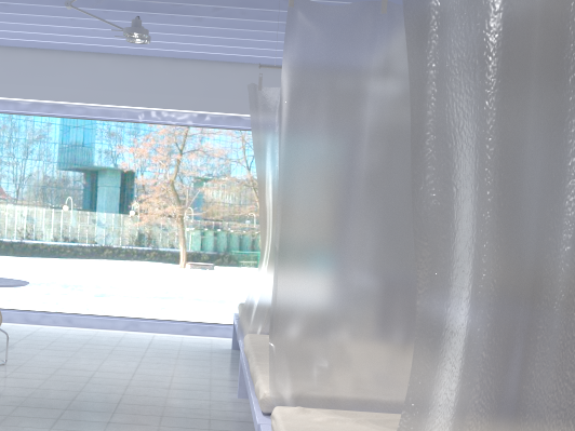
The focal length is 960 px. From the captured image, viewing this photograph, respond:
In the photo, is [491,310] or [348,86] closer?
[491,310]

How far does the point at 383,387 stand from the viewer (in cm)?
355

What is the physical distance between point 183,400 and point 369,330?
2.21 m

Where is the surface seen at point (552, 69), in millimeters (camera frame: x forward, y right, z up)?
(1333, 356, 196)

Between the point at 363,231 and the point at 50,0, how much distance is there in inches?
156

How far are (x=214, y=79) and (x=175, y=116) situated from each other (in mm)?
486

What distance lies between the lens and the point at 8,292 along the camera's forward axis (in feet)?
33.0

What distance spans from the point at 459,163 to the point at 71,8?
5.79m

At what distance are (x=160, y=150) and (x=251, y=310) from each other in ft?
15.7

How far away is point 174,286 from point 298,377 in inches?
271

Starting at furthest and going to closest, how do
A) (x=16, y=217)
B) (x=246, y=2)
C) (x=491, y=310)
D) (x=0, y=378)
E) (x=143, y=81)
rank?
(x=16, y=217) → (x=143, y=81) → (x=246, y=2) → (x=0, y=378) → (x=491, y=310)

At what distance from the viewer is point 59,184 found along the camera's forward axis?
10.1 metres

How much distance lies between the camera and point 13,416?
15.1ft

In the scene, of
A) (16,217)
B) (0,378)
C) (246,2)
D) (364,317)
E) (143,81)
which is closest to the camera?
(364,317)

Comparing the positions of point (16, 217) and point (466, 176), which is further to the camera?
point (16, 217)

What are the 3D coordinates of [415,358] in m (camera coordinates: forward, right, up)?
(1.37, 0.18, -0.20)

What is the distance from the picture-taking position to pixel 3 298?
10.1m

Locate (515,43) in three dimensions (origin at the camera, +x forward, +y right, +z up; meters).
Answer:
(1.26, 0.29, 0.22)

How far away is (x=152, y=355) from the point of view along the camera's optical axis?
279 inches

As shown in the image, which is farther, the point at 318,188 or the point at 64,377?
the point at 64,377

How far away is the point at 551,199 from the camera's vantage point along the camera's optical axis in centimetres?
133

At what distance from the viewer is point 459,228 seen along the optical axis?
1320 millimetres

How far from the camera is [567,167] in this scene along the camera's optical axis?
4.37 feet
